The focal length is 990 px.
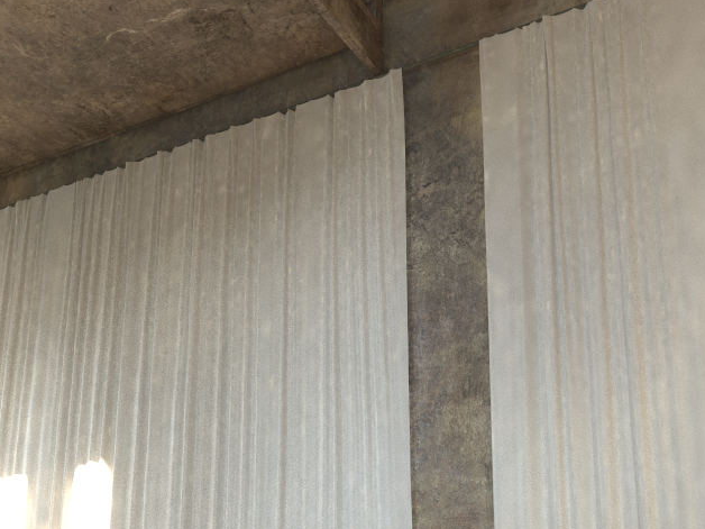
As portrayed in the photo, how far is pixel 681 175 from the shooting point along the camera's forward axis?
9.94 meters

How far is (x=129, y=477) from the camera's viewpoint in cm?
1199

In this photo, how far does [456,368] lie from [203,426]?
3.23 m

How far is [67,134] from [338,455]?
6897mm

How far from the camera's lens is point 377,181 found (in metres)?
11.8

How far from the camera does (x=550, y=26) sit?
37.4 ft

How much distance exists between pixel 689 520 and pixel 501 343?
2.64 m

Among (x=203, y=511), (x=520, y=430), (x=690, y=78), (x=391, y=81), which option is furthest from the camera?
(x=391, y=81)

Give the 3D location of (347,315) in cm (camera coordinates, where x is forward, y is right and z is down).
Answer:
(1128, -6, 58)

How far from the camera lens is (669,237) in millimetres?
9745

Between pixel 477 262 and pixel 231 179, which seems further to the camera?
pixel 231 179

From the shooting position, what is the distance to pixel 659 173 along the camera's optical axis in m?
10.1

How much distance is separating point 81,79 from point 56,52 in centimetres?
57

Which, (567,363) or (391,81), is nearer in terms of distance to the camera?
(567,363)

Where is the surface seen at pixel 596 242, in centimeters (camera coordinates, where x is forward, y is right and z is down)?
(1006, 244, -21)

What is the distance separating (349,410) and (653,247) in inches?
141

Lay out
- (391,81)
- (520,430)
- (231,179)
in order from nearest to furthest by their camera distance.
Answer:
(520,430) → (391,81) → (231,179)

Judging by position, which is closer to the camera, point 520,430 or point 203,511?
point 520,430

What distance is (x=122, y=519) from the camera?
11.8 m

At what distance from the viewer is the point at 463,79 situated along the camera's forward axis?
11978 mm

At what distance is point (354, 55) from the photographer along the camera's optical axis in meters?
13.0

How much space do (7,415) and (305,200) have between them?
5.22m

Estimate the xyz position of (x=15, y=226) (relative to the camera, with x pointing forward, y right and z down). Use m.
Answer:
(14.90, -4.98, -0.54)
